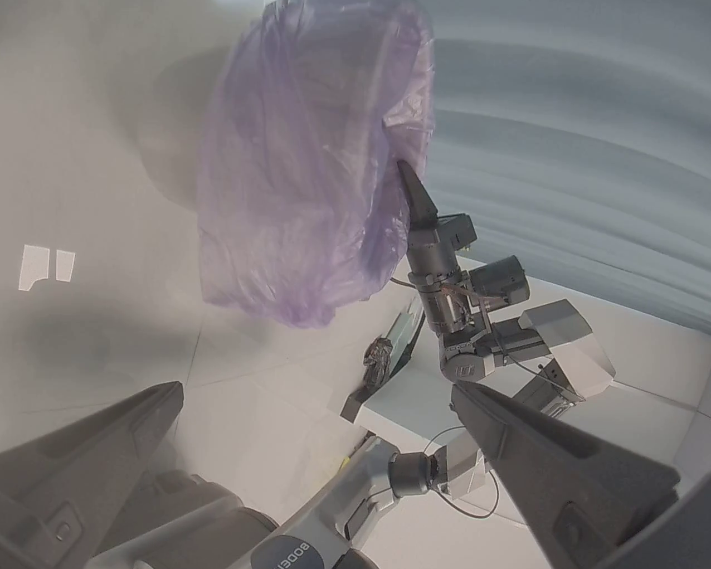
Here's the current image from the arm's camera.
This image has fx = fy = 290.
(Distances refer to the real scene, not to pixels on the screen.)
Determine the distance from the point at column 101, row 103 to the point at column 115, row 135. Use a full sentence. The distance separating the point at column 101, row 103 and the point at column 115, row 135 is roughly 4.5 centimeters.
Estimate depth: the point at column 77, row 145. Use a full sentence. The photo places the point at column 77, row 145 at a depth of 22.2 centimeters.
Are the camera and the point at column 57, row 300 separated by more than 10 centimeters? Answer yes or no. Yes.
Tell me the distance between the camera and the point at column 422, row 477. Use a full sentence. The photo places the point at column 422, row 477 at a depth of 47.4 centimeters.
